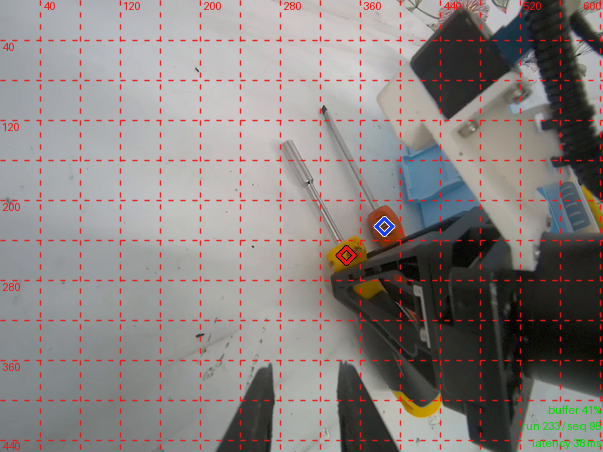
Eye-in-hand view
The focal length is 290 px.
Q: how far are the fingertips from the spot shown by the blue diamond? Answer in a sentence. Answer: The gap between the jaw tips and the spot shown by the blue diamond is about 15.6 cm.
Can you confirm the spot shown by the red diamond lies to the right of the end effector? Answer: yes
